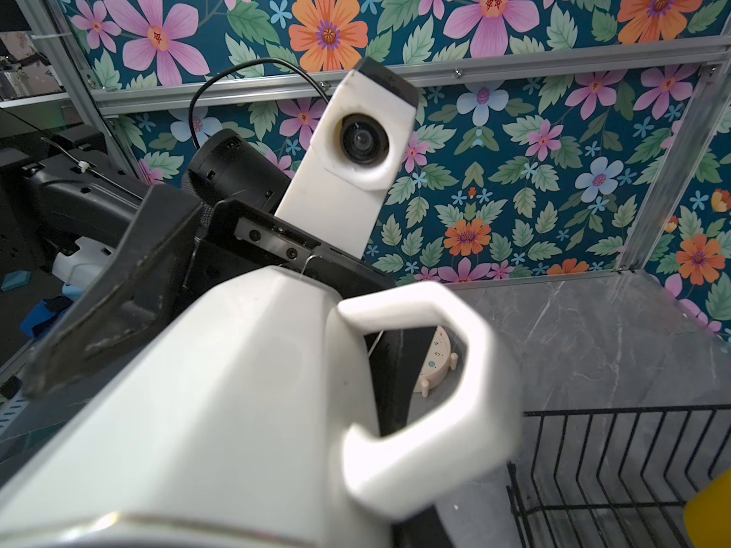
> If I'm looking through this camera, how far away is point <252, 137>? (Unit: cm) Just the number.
56.0
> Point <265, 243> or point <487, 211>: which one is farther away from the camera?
point <487, 211>
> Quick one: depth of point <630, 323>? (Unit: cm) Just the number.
54.8
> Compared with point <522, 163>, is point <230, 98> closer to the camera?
Yes.
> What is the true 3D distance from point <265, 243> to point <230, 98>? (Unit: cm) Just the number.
44.7
